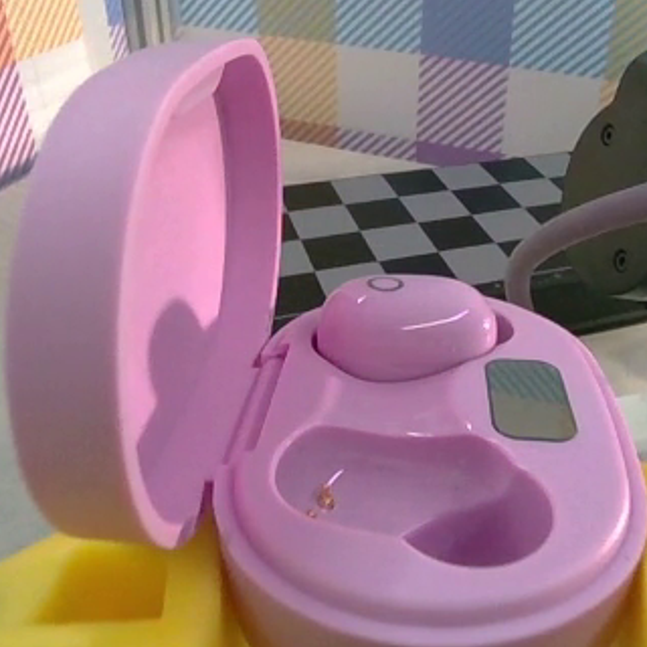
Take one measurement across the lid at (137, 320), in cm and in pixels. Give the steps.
Actual size ~ 4.1 cm
Edge pixels: (112, 538), (171, 44)
Apparent size = sqrt((171 - 112)**2 + (538 - 44)**2) = 498 px
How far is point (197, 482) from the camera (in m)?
0.073
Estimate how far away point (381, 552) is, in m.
0.060
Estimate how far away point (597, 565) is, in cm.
6.1
